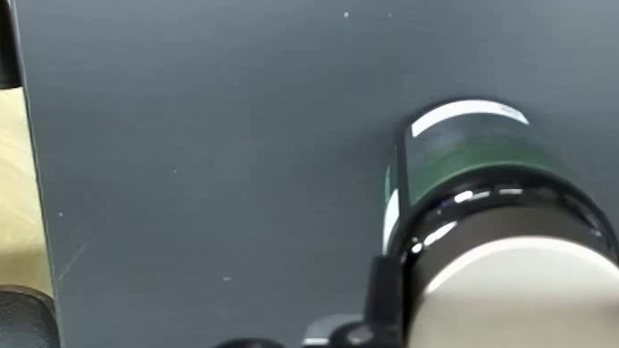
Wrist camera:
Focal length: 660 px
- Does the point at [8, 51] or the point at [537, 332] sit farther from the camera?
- the point at [8, 51]
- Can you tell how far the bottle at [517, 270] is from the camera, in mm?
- It's roughly 136 millimetres from the lens.
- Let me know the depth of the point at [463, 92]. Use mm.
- 245 millimetres or so.
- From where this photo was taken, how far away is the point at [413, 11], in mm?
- Around 237 millimetres.
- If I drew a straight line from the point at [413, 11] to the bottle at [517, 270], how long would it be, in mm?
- Straight line: 128 millimetres.
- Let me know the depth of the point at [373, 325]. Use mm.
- It's about 123 millimetres away.
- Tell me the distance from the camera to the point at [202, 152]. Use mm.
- Looks like 263 millimetres.
